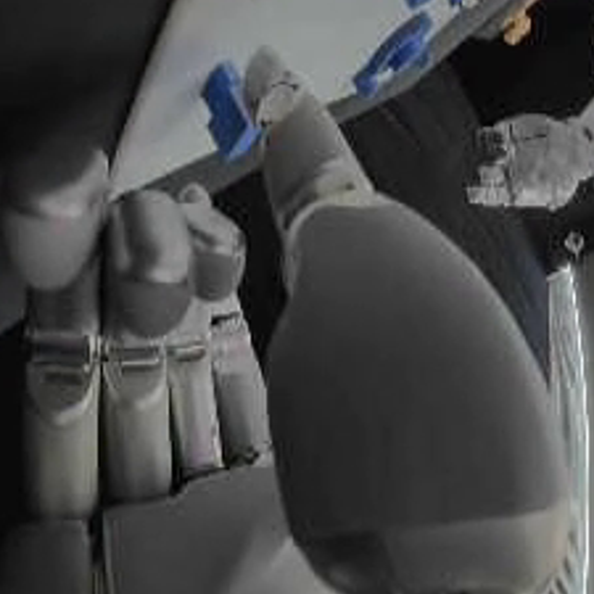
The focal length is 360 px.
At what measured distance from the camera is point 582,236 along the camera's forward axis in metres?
2.49

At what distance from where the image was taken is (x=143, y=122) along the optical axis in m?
0.12

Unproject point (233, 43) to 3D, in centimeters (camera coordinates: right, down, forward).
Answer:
(-2.3, -7.5, 11.8)

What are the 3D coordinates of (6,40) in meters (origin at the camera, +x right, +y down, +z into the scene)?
(-0.066, -0.045, 0.056)

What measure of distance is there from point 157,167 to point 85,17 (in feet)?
0.36

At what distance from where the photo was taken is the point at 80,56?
78 mm

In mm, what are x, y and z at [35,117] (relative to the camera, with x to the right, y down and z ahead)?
(-78, -42, 83)

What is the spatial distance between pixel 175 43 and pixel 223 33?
2.0 centimetres

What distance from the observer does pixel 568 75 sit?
6.259ft

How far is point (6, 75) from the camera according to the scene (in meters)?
0.06

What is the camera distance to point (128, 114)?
0.12 m

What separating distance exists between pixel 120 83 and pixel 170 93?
0.02 meters

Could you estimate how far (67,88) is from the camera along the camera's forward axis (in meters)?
0.08

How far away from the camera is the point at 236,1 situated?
3.72 inches

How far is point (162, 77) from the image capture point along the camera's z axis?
0.11 meters
